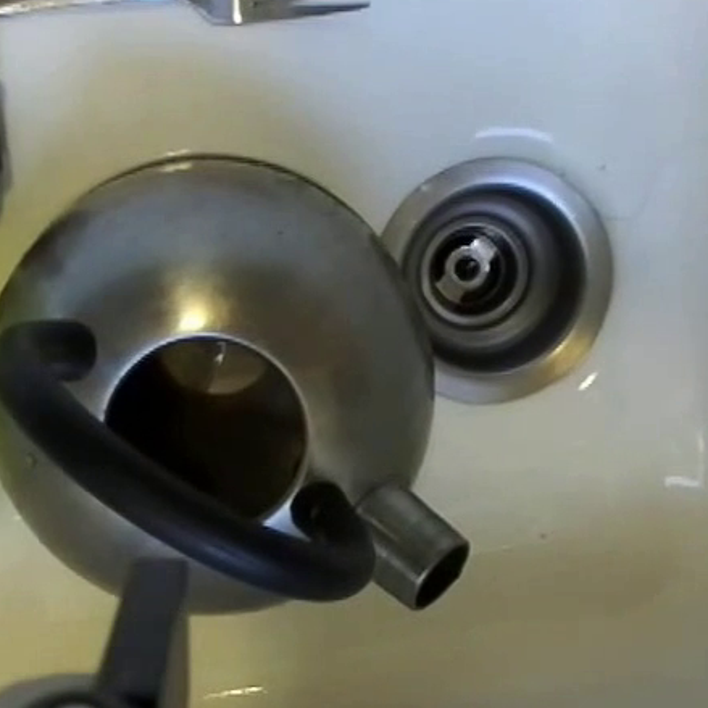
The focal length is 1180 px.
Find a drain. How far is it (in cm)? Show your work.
Pixel: (495, 234)
Opposite edges: (469, 162), (548, 384)
Size in pixels = √((548 − 469)² + (384 − 162)²) = 236 px
True size ≈ 10.9 cm
Depth = focal length × true size / size in pixels = 1180 × 10.9 / 236 = 54.5 cm
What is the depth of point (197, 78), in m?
0.507
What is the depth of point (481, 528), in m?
0.577
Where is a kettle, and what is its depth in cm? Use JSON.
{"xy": [208, 403], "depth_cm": 43.5}
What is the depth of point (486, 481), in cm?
57.1
